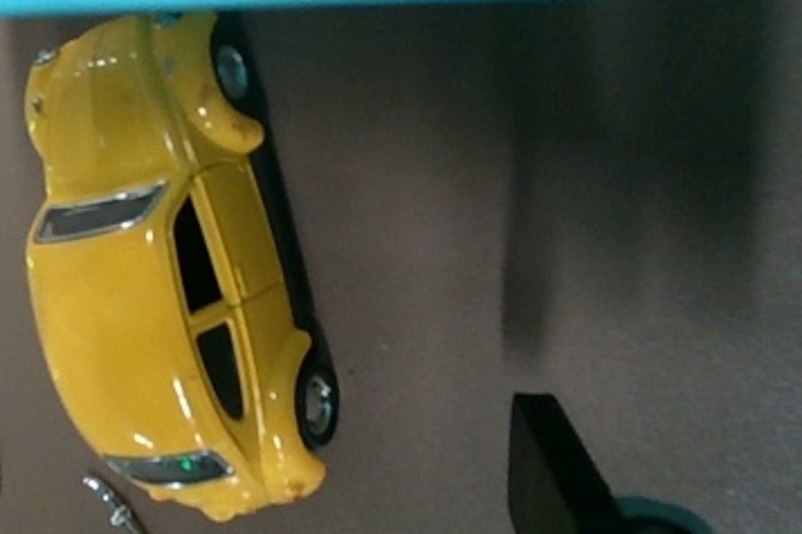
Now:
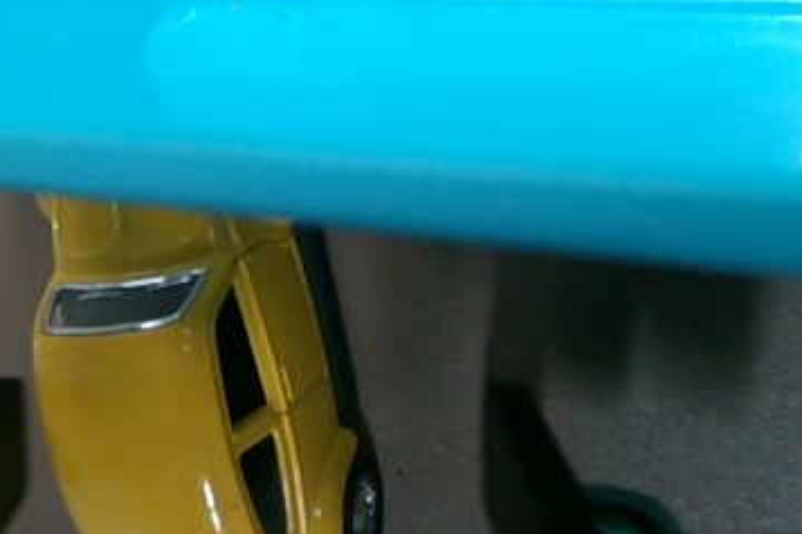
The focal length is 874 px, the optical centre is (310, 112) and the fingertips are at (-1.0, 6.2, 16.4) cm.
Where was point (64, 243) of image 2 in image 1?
[53, 174]
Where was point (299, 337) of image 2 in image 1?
[254, 246]
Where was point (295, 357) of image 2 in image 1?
[249, 261]
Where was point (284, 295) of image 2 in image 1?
[239, 209]
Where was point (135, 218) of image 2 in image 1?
[110, 144]
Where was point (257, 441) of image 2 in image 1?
[213, 326]
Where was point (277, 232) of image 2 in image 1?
[234, 156]
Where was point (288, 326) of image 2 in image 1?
[242, 235]
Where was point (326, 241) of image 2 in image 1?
[282, 171]
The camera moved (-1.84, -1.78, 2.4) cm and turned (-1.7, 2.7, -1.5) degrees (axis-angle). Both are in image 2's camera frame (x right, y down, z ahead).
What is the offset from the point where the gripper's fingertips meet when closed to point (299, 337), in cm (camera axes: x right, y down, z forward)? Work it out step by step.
Same point in image 1: (254, 246)
Lens distortion: small
Without the rotation = (254, 246) rotated by (1.7, -2.7, 1.5) degrees = (210, 218)
Shift in y = 218 - 337 = -119 px
Pixels from centre = 218 - 112 = 106 px
Depth = (focal length * move down - pixels from centre * move ahead) / shift = (874 * (-1.78) - 106 * 2.4) / (-119) = (-1555.72 - 254.4) / (-119) = -1810.12 / (-119) = 15.2 cm
Right of the camera = (x - centre x) * depth / focal length = (299 - 310) * 15.2 / 874 = -0.2 cm
Down from the camera = (y - centre y) * depth / focal length = (337 - 112) * 15.2 / 874 = 3.9 cm
From the fingertips = (right, down, depth) - fingertips = (-0.2, 3.9, 15.2) - (-1.0, 6.2, 16.4) = (0.8, -2.3, -1.2) cm
Between the fingers? no
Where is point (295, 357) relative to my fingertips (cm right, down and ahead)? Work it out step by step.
Same point in image 1: (249, 261)
Lens distortion: small
Without the rotation = (249, 261) rotated by (1.7, -2.7, 1.5) degrees = (204, 233)
Shift in y = 233 - 357 = -124 px
Pixels from centre = 233 - 112 = 121 px
Depth = (focal length * move down - pixels from centre * move ahead) / shift = (874 * (-1.78) - 121 * 2.4) / (-124) = (-1555.72 - 290.4) / (-124) = -1846.12 / (-124) = 14.9 cm
Right of the camera = (x - centre x) * depth / focal length = (295 - 310) * 14.9 / 874 = -0.3 cm
Down from the camera = (y - centre y) * depth / focal length = (357 - 112) * 14.9 / 874 = 4.2 cm
From the fingertips = (right, down, depth) - fingertips = (-0.3, 4.2, 14.9) - (-1.0, 6.2, 16.4) = (0.7, -2.0, -1.5) cm
Between the fingers? no
